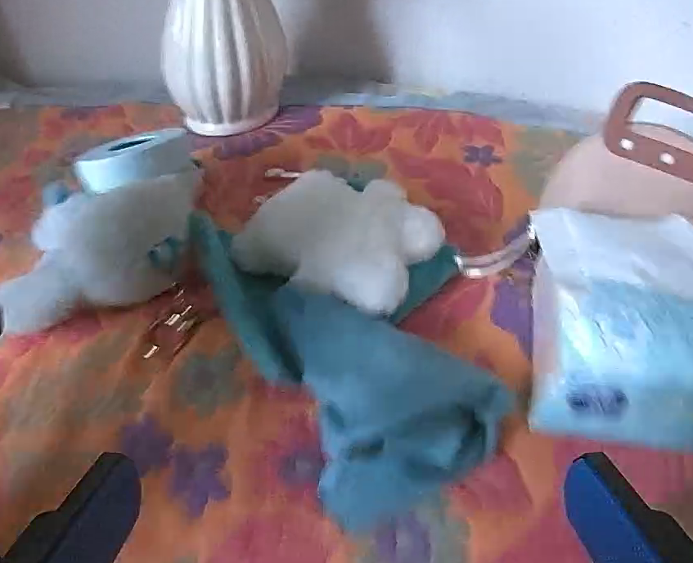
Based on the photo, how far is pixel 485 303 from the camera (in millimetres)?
239

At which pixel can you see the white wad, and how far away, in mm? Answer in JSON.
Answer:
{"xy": [345, 238], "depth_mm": 217}

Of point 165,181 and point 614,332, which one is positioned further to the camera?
point 165,181

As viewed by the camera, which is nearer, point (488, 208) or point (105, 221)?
point (105, 221)

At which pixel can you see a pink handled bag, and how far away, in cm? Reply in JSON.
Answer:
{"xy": [654, 173], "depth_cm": 21.5}

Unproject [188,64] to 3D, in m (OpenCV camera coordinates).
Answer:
(-0.107, -0.150, 0.311)

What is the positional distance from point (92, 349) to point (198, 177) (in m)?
0.118

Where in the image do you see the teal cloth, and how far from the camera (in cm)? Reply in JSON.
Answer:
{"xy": [384, 380], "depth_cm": 18.2}

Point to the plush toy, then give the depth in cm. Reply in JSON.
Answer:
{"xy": [99, 254], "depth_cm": 20.0}

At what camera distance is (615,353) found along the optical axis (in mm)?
152

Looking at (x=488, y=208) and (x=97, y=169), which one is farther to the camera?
(x=488, y=208)

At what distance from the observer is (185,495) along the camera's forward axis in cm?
17.1

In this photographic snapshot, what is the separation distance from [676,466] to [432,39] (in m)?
0.377

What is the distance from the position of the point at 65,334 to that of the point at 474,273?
210mm

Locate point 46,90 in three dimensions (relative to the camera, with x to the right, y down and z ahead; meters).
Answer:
(-0.315, -0.206, 0.438)

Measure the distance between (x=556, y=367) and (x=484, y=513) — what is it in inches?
2.35

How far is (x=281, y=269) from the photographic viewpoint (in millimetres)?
232

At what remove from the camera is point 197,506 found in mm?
169

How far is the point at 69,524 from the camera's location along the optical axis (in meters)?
0.070

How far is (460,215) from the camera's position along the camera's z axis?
0.288 meters

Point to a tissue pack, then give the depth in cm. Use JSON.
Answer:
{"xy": [663, 337], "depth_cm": 15.2}

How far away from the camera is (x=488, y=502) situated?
0.169m
